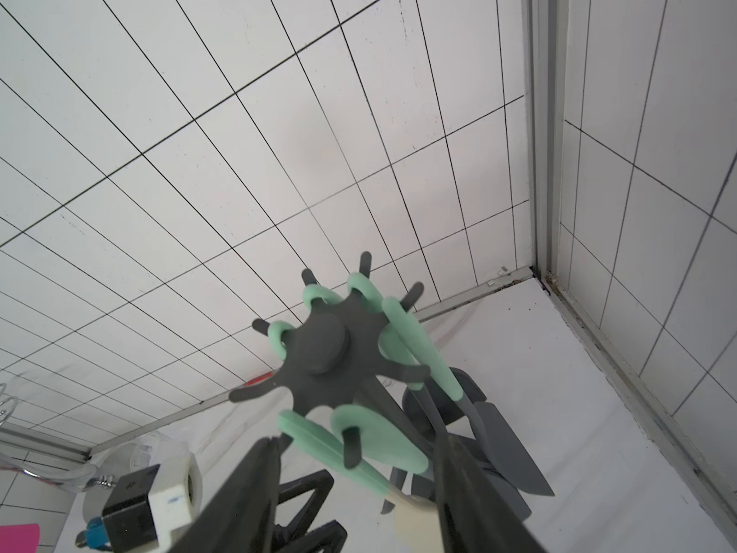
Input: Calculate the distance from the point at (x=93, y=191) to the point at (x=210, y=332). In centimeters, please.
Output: approximately 29.3 centimeters
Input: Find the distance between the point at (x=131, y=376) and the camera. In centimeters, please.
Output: approximately 63.4 centimeters
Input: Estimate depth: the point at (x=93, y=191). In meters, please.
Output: approximately 0.375 meters
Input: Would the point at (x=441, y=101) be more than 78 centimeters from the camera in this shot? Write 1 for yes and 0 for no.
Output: 0
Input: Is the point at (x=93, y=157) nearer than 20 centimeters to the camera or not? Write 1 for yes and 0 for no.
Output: 0
